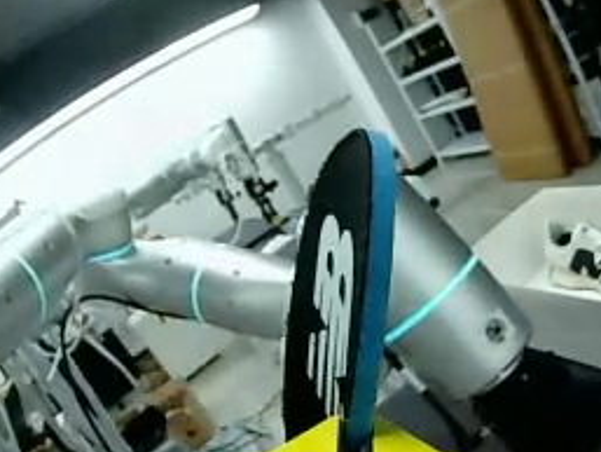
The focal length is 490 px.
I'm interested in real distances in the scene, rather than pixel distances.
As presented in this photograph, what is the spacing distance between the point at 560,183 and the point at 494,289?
10.884 feet

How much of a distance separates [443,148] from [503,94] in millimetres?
1848

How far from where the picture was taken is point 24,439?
176.2 centimetres

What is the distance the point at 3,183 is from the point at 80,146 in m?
0.874

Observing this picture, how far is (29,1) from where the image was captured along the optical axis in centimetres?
336.1

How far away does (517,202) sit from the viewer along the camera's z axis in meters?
3.324

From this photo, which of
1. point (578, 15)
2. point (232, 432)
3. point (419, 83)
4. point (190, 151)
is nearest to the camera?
point (190, 151)

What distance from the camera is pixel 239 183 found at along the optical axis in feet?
6.057

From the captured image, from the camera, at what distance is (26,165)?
13.923 feet

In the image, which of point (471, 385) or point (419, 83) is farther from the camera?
point (419, 83)

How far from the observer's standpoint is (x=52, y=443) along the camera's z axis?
6.706 ft

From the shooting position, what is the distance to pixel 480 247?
863 mm

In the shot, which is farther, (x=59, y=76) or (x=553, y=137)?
(x=59, y=76)

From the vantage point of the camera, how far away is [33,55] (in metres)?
4.194

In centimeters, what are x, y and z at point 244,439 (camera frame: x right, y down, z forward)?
(-30.8, 107.7, 235.9)

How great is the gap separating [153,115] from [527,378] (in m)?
4.658

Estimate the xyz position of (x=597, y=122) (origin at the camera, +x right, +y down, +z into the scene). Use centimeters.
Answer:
(216.1, -78.7, 312.6)

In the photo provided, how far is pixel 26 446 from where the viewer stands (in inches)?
68.53

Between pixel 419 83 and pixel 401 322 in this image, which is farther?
pixel 419 83

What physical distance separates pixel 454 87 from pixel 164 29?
3.013m

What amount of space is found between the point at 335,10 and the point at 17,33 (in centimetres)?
325.3

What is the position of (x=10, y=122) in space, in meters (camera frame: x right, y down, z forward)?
(-2.861, -1.011, 4.189)

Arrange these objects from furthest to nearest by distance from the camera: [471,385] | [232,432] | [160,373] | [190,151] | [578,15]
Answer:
[160,373] → [578,15] → [232,432] → [190,151] → [471,385]
